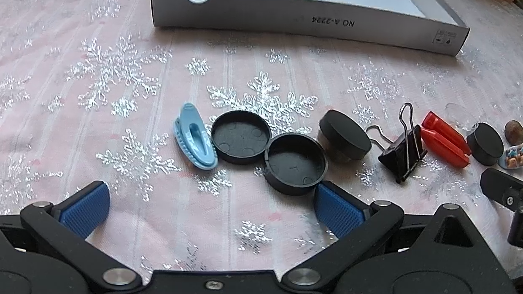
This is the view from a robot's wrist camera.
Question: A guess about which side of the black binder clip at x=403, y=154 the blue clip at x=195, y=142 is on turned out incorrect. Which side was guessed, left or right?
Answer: right

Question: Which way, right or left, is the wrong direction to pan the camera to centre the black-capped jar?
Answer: left

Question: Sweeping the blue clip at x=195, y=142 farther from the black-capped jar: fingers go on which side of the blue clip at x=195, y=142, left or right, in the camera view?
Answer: right

